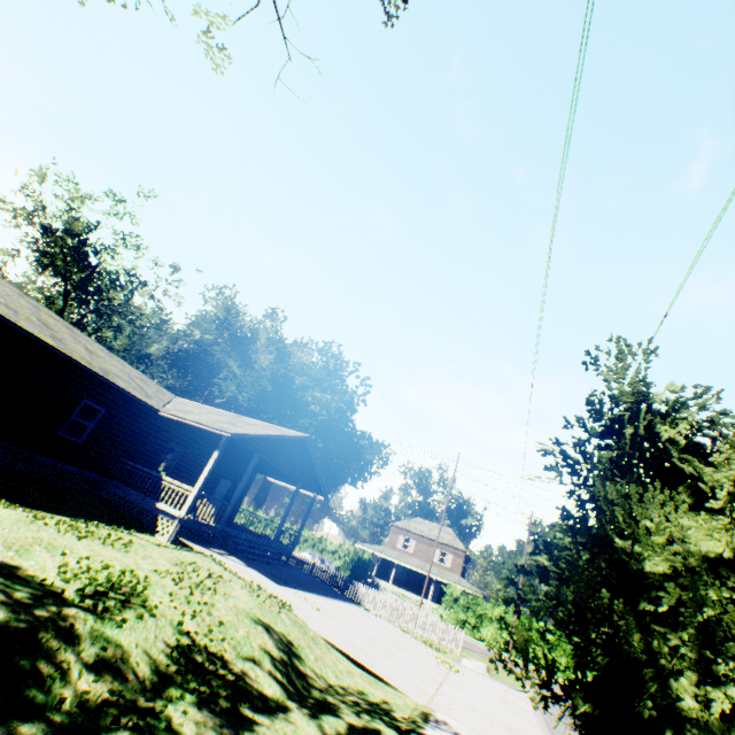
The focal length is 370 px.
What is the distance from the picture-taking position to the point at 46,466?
14.3 metres

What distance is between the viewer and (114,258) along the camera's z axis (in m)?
39.1

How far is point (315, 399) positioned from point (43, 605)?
6056cm

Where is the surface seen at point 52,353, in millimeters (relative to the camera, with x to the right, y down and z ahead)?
(-11788, -537, 13742)

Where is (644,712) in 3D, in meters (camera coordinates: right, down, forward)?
(2.47, 3.08, 3.28)

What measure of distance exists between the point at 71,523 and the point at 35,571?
3710mm

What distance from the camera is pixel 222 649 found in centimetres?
674

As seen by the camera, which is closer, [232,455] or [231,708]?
[231,708]

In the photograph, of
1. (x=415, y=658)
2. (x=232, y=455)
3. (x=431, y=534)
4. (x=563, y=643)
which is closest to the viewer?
(x=415, y=658)

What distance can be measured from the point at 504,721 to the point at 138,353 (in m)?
74.3

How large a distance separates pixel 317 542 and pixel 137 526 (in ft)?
97.1

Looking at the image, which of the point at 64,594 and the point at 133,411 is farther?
the point at 133,411

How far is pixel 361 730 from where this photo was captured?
22.6 feet

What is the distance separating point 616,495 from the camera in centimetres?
489

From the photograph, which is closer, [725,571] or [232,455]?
[725,571]

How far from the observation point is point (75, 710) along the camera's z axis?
13.6ft

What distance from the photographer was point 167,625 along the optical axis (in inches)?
250

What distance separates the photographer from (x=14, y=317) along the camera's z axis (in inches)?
472

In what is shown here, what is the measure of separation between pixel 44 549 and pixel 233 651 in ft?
13.3

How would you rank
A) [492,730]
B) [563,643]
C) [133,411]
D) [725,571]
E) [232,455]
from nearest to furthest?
[725,571], [492,730], [133,411], [232,455], [563,643]

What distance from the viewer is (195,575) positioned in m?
9.44

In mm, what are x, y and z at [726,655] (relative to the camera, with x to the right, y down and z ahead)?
(3124, 2504, 3199)

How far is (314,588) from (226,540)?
4960 millimetres
